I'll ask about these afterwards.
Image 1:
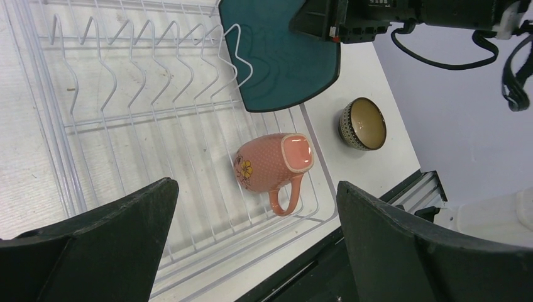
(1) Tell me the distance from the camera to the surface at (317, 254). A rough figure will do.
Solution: About 50 centimeters.
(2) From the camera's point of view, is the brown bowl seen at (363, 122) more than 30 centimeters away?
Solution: yep
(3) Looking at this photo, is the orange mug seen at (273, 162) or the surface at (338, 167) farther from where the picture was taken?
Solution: The surface at (338, 167) is further.
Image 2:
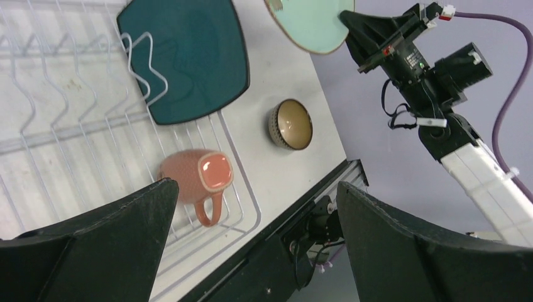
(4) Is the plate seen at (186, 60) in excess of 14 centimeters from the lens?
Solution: yep
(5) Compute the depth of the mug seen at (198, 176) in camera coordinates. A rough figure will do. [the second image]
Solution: The mug seen at (198, 176) sits about 33 centimeters away.
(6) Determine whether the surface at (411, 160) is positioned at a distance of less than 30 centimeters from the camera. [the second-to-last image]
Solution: nope
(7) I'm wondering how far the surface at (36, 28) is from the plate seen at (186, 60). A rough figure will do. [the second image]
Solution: Estimated: 20 centimeters.
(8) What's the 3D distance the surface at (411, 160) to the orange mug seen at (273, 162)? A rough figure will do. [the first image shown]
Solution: I get 54 centimeters.
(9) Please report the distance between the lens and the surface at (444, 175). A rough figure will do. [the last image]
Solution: 70 centimeters or so.
